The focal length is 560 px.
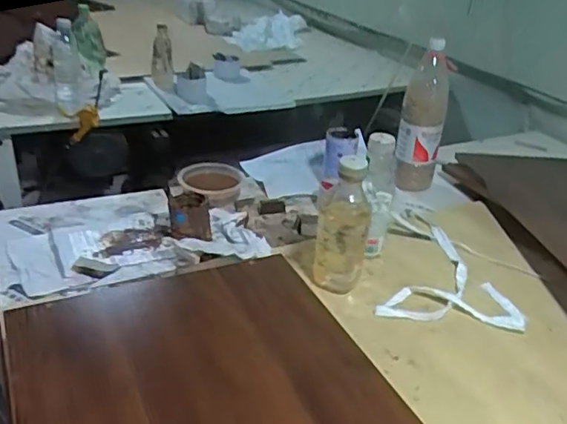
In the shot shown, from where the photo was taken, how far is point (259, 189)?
1.155m

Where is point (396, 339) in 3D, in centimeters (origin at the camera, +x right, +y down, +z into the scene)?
(15.6, 17.5, 76.7)

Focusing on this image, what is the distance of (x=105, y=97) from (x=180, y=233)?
0.670 metres

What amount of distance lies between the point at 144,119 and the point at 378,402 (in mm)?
988

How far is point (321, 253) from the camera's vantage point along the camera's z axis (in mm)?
814

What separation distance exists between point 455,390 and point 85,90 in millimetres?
1120

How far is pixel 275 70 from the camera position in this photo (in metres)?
1.911

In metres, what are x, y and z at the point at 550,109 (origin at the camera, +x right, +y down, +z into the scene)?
(0.732, -0.282, 1.527)

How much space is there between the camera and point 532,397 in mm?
681

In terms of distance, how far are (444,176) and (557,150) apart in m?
0.372

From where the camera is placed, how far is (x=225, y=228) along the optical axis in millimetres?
932

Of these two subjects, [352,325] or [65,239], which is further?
[65,239]

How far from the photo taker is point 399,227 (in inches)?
39.44

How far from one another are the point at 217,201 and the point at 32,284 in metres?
0.366

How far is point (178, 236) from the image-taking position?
0.905 metres

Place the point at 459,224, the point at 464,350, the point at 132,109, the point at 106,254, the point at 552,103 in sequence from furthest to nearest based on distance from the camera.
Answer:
the point at 552,103 > the point at 132,109 > the point at 459,224 > the point at 106,254 > the point at 464,350

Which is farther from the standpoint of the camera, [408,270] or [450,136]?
[450,136]

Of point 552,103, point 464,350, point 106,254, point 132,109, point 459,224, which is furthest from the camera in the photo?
point 552,103

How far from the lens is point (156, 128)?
1.412 m

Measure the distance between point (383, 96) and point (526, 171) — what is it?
68.3 centimetres

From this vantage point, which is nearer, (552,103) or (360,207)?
(360,207)

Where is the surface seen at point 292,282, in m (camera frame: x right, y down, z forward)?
(0.012, 0.091, 0.723)

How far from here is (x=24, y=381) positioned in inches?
21.40
